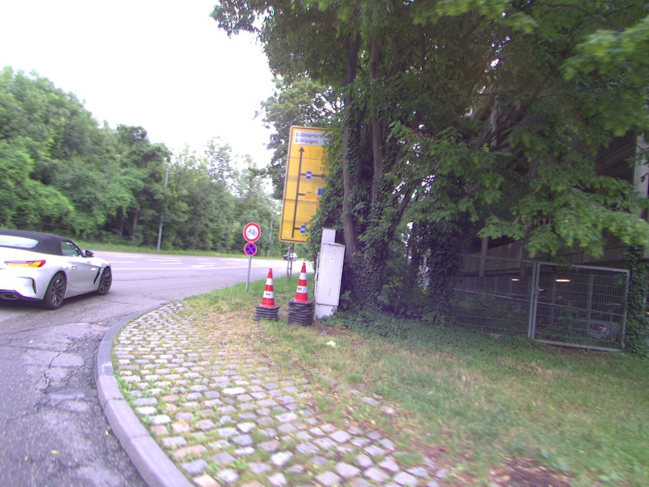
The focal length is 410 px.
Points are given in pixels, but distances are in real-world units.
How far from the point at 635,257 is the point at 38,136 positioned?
3720cm

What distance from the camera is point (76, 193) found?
102ft

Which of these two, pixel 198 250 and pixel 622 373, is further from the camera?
pixel 198 250

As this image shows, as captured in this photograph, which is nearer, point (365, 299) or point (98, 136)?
point (365, 299)

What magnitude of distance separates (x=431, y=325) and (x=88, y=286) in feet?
25.3

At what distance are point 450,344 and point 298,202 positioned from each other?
1324 centimetres

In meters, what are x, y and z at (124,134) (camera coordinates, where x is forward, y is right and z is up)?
(35.50, -16.94, 8.90)

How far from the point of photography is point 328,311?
856 cm

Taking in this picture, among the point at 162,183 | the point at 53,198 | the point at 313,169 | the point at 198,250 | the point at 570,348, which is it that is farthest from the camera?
the point at 198,250

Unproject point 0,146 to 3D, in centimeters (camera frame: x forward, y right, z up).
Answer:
(2870, -2224, 639)

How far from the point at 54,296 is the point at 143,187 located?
30.4 metres

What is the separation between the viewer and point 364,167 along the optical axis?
11179 mm

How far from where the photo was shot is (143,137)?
35221 millimetres

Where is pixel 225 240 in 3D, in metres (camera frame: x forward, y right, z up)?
(60.56, -14.47, 0.44)

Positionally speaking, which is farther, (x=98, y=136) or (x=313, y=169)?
(x=98, y=136)

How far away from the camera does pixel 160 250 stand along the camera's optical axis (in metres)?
41.1

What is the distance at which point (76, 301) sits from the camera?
8.85 metres

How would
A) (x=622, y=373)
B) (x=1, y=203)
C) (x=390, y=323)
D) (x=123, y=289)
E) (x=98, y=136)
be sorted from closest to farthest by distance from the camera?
(x=622, y=373), (x=390, y=323), (x=123, y=289), (x=1, y=203), (x=98, y=136)

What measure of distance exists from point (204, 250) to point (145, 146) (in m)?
18.9

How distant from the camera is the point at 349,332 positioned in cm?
803

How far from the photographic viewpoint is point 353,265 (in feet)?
31.6

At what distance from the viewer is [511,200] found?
8.71m

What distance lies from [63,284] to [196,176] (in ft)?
124
